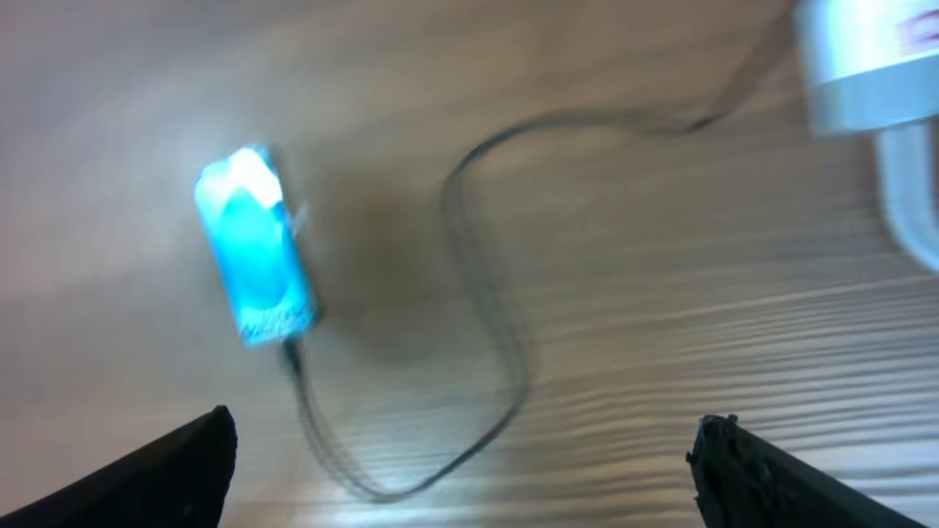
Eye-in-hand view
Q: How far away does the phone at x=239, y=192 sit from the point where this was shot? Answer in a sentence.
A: In this image, the depth of the phone at x=239, y=192 is roughly 37.8 cm.
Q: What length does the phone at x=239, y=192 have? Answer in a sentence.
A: The estimated length of the phone at x=239, y=192 is 15.2 cm.
